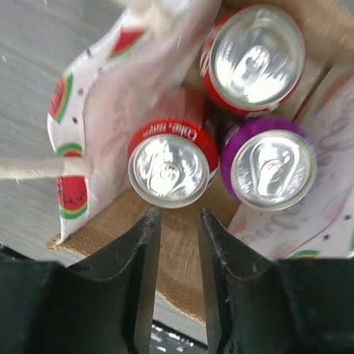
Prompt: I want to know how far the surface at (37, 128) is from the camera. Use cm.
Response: 31.7 centimetres.

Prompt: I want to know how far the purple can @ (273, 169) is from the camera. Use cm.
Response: 18.6 centimetres.

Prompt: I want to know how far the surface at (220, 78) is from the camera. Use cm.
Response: 17.2 centimetres.

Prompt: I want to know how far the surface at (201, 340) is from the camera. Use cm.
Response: 38.3 centimetres.

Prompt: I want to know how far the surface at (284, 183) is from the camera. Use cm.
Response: 18.8 centimetres.

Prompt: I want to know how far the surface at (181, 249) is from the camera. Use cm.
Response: 24.9 centimetres.

